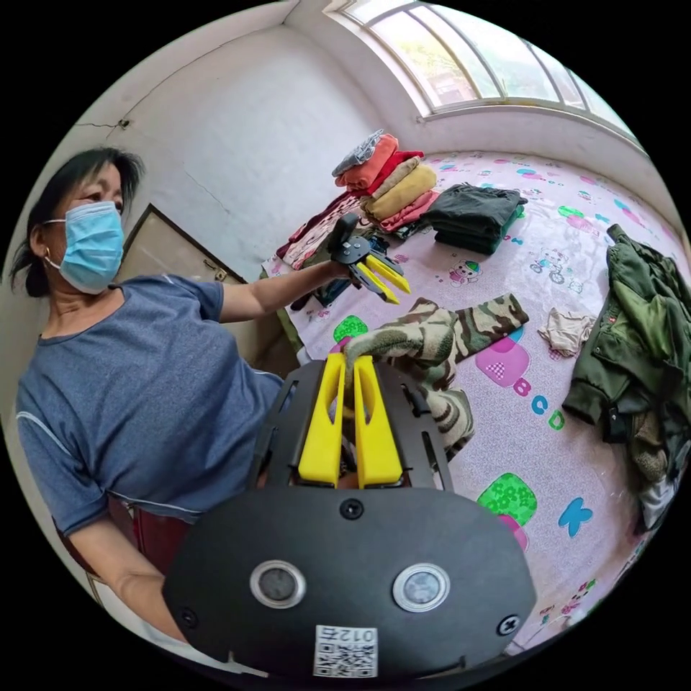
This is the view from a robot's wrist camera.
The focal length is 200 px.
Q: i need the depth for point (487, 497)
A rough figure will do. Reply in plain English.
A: Around 345 mm.
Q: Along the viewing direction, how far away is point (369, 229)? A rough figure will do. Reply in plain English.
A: Point (369, 229) sits about 934 mm away.
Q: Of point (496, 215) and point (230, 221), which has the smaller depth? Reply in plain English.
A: It's point (496, 215).
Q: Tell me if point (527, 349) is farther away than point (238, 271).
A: no
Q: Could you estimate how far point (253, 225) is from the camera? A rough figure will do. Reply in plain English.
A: It's about 1832 mm away.
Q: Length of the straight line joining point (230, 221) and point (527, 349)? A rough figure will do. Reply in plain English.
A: About 2573 mm.
